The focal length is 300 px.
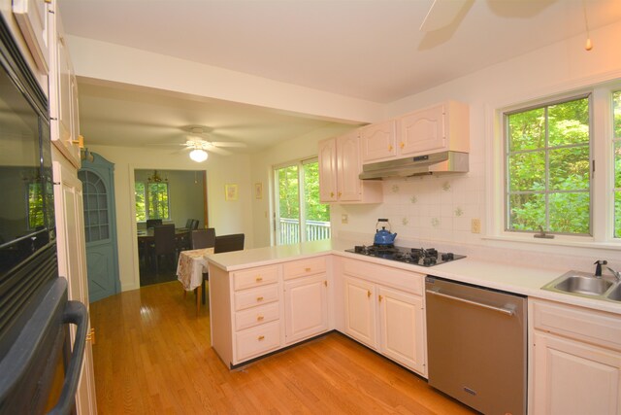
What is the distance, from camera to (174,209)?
352 inches

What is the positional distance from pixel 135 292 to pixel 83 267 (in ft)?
12.4

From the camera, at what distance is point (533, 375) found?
1627mm

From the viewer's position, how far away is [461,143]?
7.75 ft

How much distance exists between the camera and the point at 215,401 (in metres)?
2.08

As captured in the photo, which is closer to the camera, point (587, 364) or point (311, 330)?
point (587, 364)

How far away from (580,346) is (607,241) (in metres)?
0.80

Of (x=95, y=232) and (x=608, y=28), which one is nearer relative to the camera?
(x=608, y=28)

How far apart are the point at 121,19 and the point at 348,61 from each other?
55.5 inches

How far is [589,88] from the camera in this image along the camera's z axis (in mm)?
1905

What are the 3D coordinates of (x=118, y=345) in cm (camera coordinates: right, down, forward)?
(-187, 135, 292)

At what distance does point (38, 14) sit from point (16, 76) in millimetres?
364

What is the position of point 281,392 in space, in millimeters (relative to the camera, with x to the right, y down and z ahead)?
(-207, 1333, 2164)

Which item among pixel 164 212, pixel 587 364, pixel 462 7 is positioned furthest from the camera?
pixel 164 212

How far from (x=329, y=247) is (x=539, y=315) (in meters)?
1.84

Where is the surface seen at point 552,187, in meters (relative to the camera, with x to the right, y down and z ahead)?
(1.72, -0.15, 2.13)

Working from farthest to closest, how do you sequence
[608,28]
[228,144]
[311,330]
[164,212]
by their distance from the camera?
[164,212]
[228,144]
[311,330]
[608,28]

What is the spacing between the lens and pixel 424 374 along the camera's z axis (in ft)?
7.09

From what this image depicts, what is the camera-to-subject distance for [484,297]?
1777 mm

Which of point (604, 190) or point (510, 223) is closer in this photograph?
point (604, 190)

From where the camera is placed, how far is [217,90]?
2.21 meters

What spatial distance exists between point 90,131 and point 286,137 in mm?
2546

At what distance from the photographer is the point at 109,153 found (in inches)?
183
